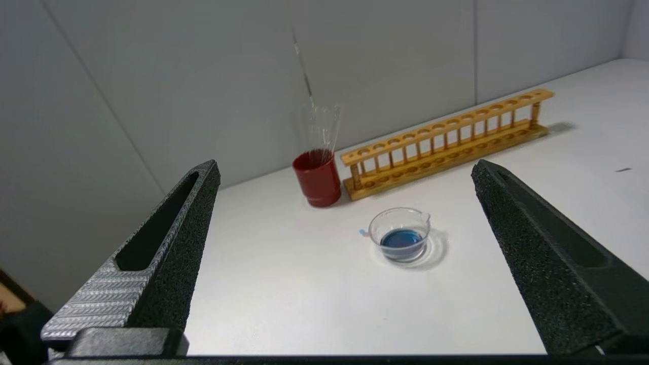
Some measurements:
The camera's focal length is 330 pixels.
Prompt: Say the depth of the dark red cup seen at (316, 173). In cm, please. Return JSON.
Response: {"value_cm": 58.4}

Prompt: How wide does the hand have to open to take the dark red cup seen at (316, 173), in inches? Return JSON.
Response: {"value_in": 2.8}

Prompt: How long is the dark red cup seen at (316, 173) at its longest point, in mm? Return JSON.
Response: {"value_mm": 110}

